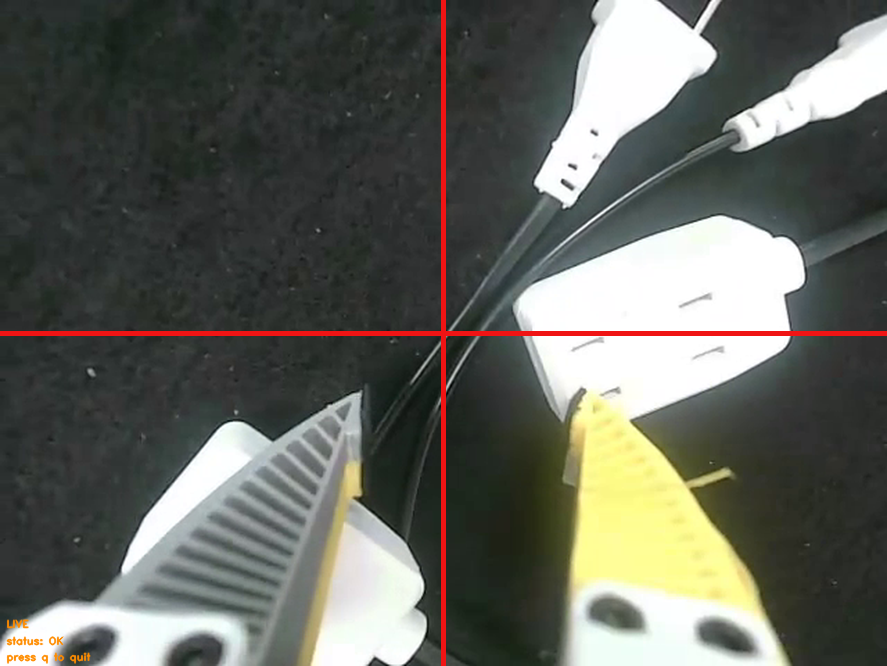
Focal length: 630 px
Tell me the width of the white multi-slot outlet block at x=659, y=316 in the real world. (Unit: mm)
30
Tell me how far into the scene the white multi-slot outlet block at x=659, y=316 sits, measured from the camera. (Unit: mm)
115
